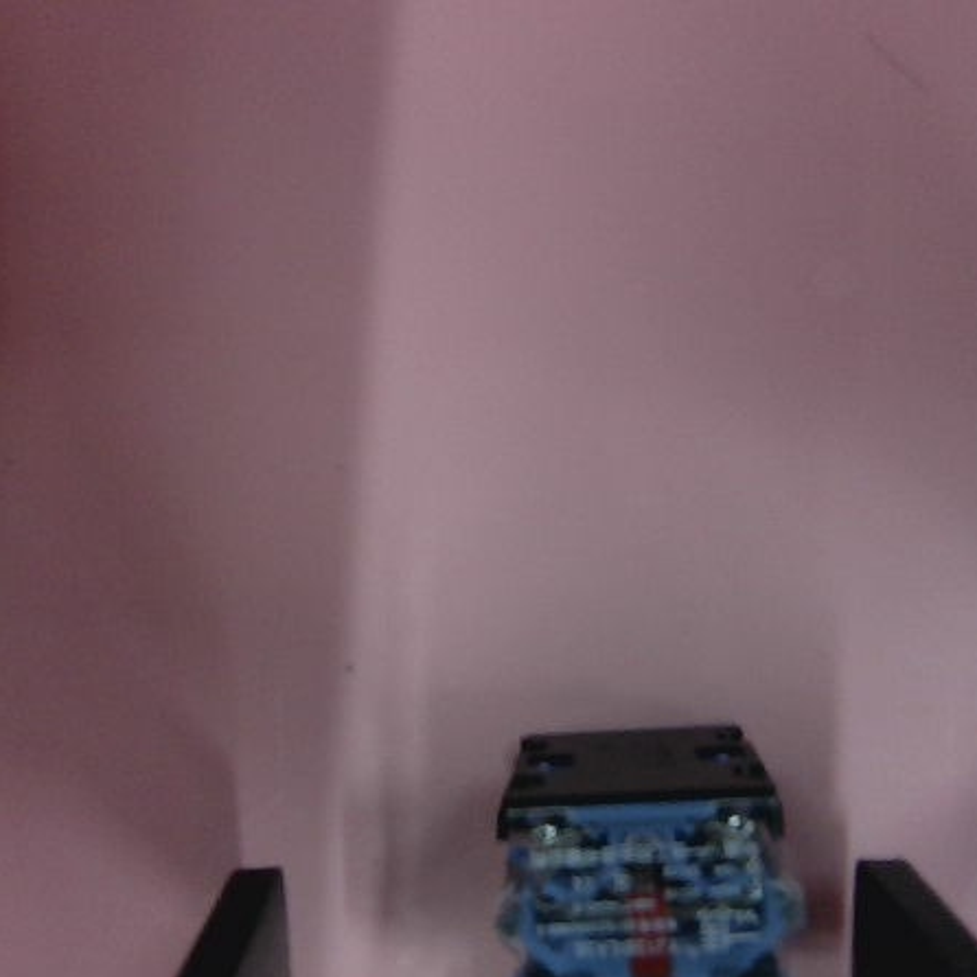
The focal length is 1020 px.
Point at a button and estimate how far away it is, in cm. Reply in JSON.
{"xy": [642, 879], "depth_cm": 12.2}
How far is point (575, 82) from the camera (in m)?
0.138
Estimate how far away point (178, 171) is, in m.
0.142
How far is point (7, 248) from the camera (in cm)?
14.5
